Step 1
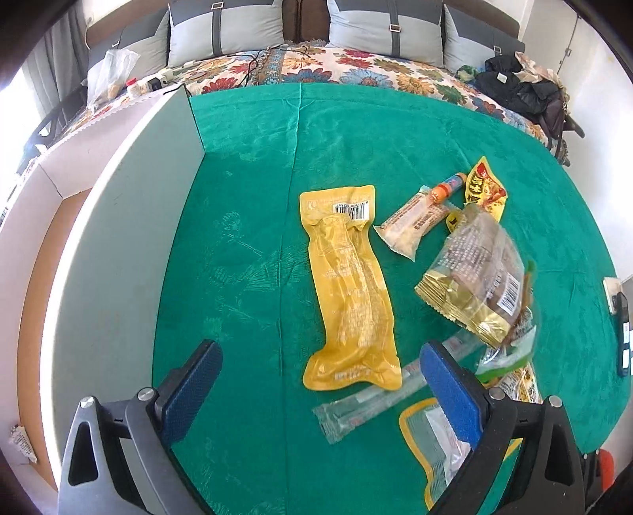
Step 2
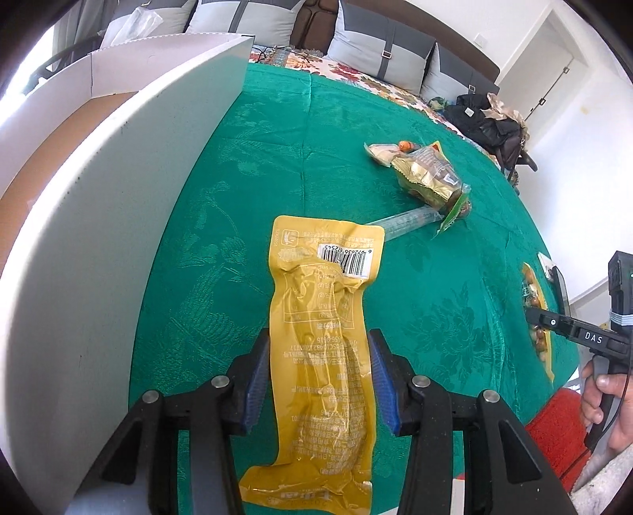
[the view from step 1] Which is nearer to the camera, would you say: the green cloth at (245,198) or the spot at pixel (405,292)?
spot at pixel (405,292)
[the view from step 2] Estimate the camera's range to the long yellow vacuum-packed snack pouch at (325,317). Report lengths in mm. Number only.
107
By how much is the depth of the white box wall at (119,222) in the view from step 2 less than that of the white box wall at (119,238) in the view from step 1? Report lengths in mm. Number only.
35
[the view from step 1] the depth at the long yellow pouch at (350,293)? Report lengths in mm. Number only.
164
